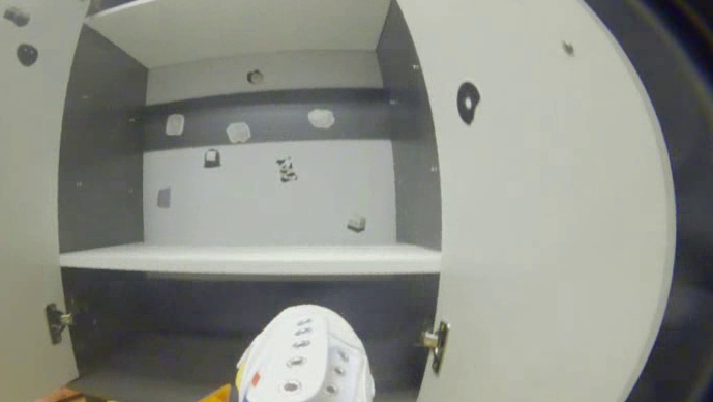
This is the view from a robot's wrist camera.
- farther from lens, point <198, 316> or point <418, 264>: Point <198, 316>
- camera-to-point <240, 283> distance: 580 mm
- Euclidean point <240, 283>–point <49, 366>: 390 mm
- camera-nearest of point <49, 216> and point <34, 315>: Point <34, 315>
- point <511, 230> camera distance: 233 mm
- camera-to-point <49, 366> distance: 221 mm
